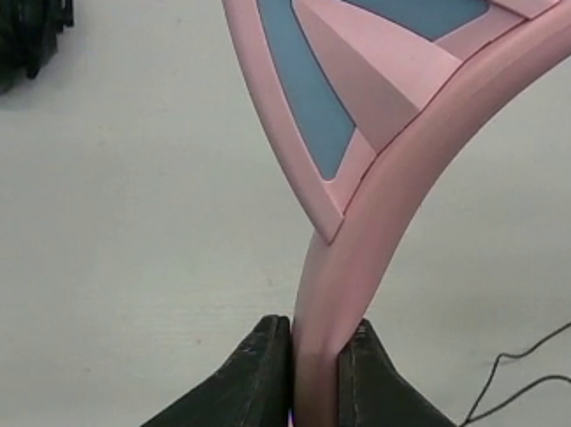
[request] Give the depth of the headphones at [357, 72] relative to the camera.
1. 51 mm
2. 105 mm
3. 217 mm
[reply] 2.
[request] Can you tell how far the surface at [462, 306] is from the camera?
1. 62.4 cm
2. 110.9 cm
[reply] 1.
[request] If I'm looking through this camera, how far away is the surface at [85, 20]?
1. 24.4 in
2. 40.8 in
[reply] 1.
